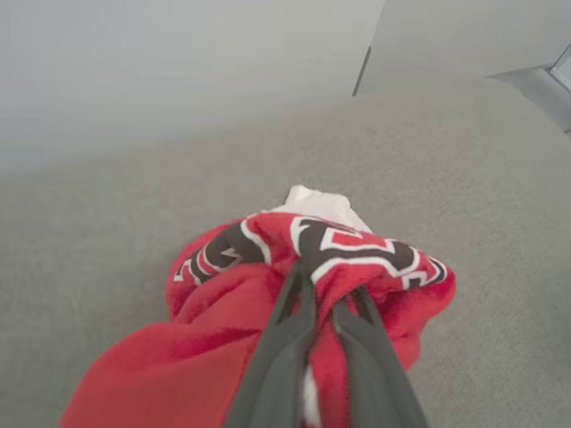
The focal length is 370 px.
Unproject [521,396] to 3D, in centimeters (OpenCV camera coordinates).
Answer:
(19.1, 15.0, 27.5)

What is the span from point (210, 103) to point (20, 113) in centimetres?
22.0

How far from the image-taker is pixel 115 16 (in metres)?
0.39

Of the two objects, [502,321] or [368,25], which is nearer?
[502,321]

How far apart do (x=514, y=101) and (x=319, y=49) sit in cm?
31.1

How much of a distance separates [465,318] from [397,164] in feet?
0.59

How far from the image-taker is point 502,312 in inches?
12.21

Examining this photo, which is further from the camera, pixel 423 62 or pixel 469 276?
pixel 423 62

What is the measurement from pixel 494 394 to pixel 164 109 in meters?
0.49

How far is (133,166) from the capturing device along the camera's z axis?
35.6 cm

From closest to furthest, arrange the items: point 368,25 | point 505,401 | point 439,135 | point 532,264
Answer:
point 505,401
point 532,264
point 439,135
point 368,25

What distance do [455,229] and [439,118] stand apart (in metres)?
0.18

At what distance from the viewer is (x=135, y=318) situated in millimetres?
270

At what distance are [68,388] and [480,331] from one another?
307mm

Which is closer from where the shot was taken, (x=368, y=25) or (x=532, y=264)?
(x=532, y=264)

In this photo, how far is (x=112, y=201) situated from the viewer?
32.9cm

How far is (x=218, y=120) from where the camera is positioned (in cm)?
56.8

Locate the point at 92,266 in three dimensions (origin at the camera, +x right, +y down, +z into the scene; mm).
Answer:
(-144, 40, 290)

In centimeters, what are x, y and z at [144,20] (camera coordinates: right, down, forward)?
(-15.2, -21.0, 40.6)

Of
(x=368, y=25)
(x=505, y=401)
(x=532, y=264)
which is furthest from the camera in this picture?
(x=368, y=25)

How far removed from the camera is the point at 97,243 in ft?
0.99

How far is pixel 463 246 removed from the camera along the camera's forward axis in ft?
1.13

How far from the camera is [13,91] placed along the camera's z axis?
40.4 centimetres
